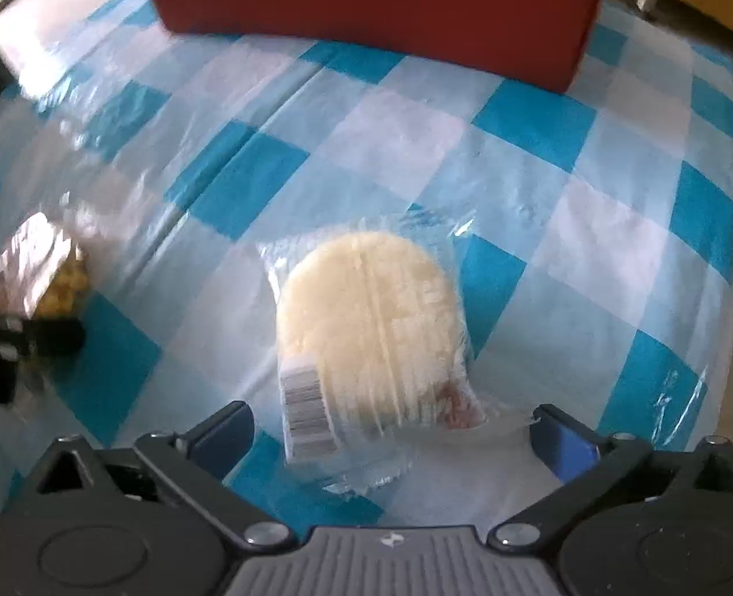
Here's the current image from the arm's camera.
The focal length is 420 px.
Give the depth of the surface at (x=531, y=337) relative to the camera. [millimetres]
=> About 156 mm
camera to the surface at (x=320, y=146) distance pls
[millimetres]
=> About 196 mm
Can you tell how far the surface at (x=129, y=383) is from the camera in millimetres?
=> About 162 mm
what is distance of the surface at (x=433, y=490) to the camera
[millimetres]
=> About 139 mm
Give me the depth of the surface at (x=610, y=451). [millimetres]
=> About 84 mm
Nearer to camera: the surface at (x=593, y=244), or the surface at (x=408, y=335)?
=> The surface at (x=408, y=335)
